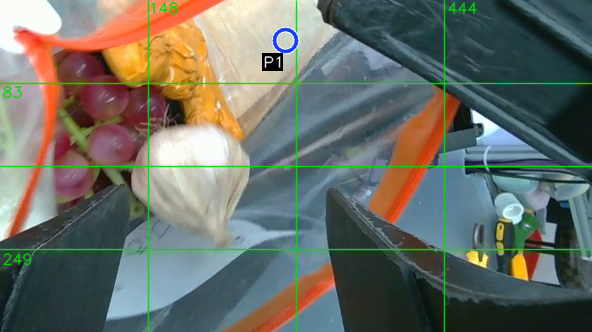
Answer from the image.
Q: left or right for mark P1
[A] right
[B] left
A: A
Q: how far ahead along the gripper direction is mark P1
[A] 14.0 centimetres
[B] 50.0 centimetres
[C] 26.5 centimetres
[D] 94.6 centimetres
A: C
